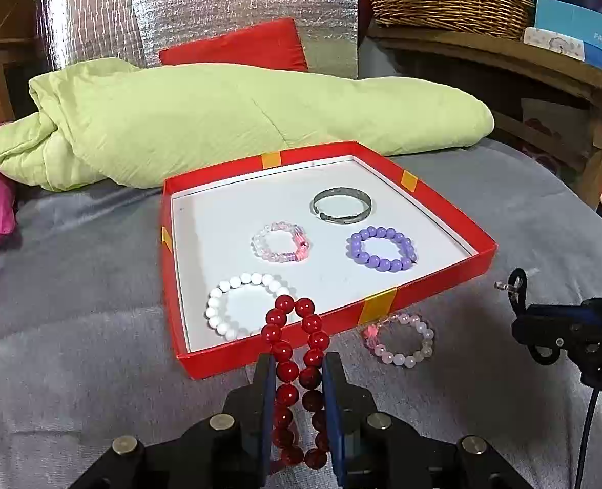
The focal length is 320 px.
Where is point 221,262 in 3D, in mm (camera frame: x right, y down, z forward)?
(-71, 15, 273)

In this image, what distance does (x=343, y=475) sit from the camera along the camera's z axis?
0.193 ft

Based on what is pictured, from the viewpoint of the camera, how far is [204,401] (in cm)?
17.3

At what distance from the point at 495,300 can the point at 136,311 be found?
304 mm

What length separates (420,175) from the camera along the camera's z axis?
1.362 feet

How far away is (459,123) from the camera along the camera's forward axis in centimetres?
46.5

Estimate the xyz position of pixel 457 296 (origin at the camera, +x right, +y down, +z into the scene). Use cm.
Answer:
(12.8, 3.9, 23.1)

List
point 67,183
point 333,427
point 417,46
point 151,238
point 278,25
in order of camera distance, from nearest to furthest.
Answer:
point 333,427 → point 151,238 → point 67,183 → point 417,46 → point 278,25

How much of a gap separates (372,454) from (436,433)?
11.9cm

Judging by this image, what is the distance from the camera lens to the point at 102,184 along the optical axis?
0.401 meters

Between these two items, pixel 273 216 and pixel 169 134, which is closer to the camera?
pixel 273 216

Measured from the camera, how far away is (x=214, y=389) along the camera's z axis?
0.180m

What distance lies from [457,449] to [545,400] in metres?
0.173

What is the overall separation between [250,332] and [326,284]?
0.071m

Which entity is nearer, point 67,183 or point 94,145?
point 94,145

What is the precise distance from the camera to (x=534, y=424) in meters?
0.140

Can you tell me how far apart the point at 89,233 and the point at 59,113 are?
18.6 centimetres

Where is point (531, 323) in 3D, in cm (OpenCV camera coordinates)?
(14.1, 4.3, 15.0)

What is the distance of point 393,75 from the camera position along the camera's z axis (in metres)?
1.029

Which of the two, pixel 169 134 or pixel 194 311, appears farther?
pixel 169 134

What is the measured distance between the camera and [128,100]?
0.339 meters

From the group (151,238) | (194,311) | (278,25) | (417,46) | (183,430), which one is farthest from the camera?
(278,25)

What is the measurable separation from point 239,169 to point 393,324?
0.909 feet
